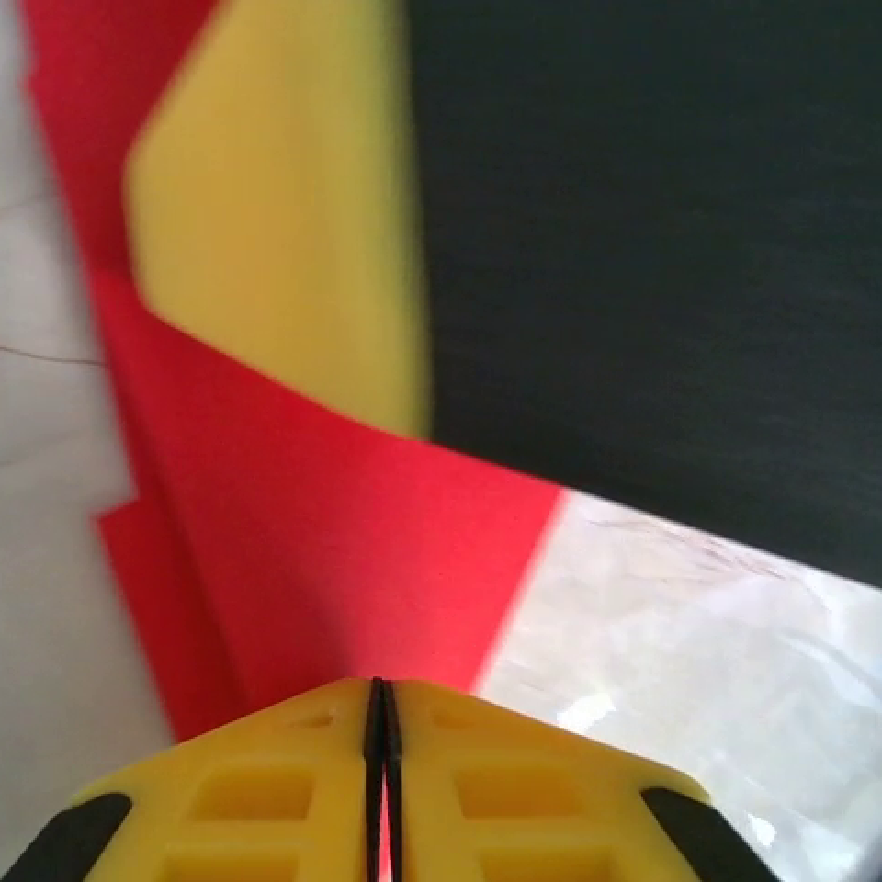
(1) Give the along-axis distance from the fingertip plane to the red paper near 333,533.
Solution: 0.6 inches
